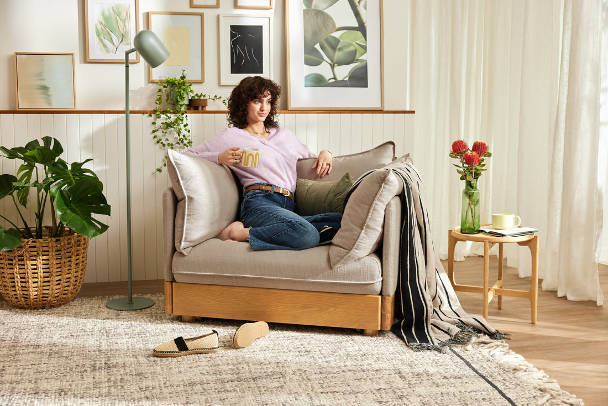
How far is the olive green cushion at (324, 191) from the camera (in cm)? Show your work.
Opposite edges: (295, 188), (353, 183)
Physical span across the line of sight ~ 30.2 cm
Span in pixels = sqrt((353 - 295)**2 + (188 - 183)**2) = 58 px
Focal length ~ 530 px
Distance = focal length * physical span / span in pixels = 530 * 30.2 / 58 = 276.0 cm
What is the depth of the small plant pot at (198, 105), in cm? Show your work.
Opposite edges: (188, 104), (207, 104)
Physical span across the line of sight ~ 11.7 cm
Span in pixels = 207 - 188 = 19 px
Distance = focal length * physical span / span in pixels = 530 * 11.7 / 19 = 326.4 cm
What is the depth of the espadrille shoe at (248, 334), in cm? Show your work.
Opposite edges: (233, 343), (266, 322)
Physical span across the line of sight ~ 16.2 cm
Span in pixels = sqrt((266 - 233)**2 + (343 - 322)**2) = 39 px
Distance = focal length * physical span / span in pixels = 530 * 16.2 / 39 = 220.2 cm
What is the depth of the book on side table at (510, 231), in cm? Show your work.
Opposite edges: (480, 229), (539, 231)
Physical span across the line of sight ~ 28.2 cm
Span in pixels = sqrt((539 - 480)**2 + (231 - 229)**2) = 59 px
Distance = focal length * physical span / span in pixels = 530 * 28.2 / 59 = 253.3 cm
